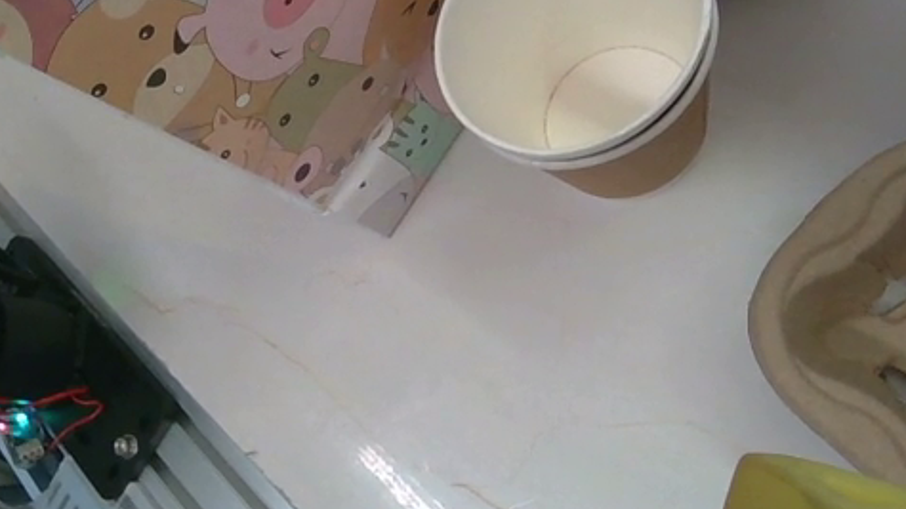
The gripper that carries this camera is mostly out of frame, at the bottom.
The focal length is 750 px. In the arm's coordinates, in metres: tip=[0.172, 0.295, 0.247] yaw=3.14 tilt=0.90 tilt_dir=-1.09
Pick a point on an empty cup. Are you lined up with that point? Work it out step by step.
Empty cup: at (578, 35)
Where the gripper would land, going straight down: (660, 467)
Offset right in the image ~ -0.006 m
Offset up in the image ~ 0.168 m
Image right, in the arm's axes = (cos(yaw), sin(yaw)) = (cos(3.14), sin(3.14)) = (-1.000, 0.002)
Image up, in the arm's axes = (-sin(yaw), cos(yaw)) = (-0.002, -1.000)
Move = offset right * image right + offset up * image up = -0.006 * (-1.000, 0.002) + 0.168 * (-0.002, -1.000) = (0.006, -0.168) m
Target = tip + move = (0.172, 0.295) + (0.006, -0.168) = (0.178, 0.127) m
Distance to move = sqrt(0.006**2 + (-0.168)**2) = 0.168 m
Lined up (within 0.02 m)? 0.168 >= 0.02, so no
